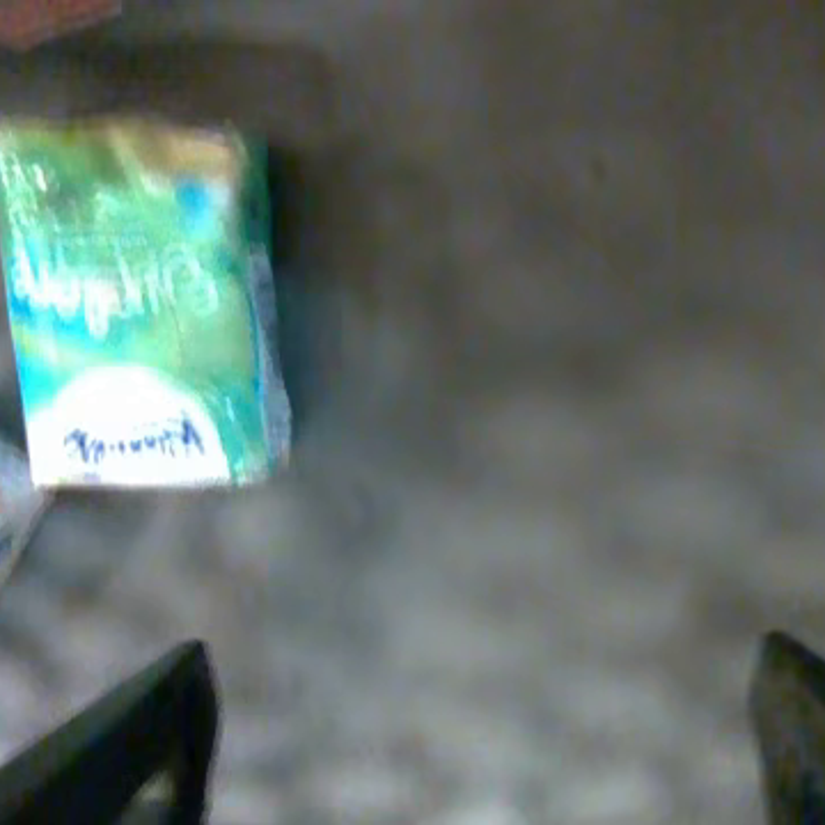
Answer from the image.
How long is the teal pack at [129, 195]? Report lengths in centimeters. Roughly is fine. close to 7 centimeters
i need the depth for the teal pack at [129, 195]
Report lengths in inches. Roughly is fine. It's 6 inches away.
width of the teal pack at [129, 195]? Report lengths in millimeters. Maybe 49 millimeters.
